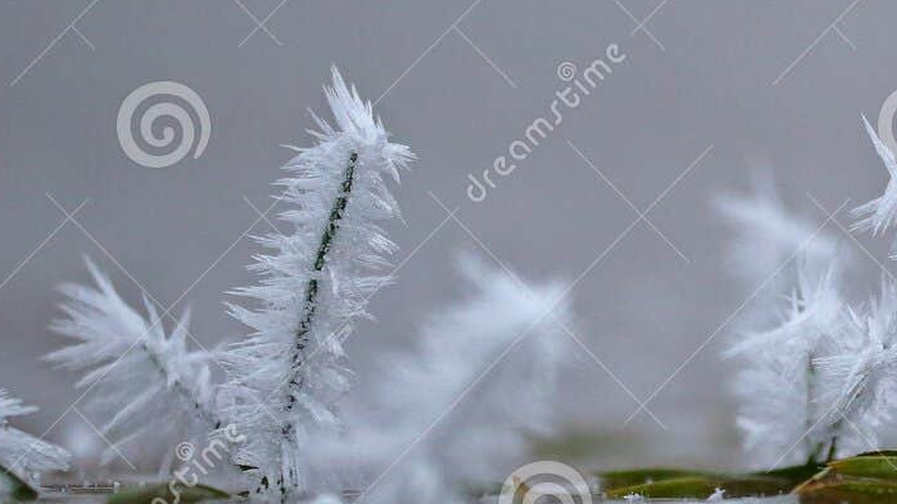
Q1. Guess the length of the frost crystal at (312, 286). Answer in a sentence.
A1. End to end, the frost crystal at (312, 286) spans about 32mm.

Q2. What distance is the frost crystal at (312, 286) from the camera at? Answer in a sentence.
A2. The range from the camera to the frost crystal at (312, 286) is 161mm.

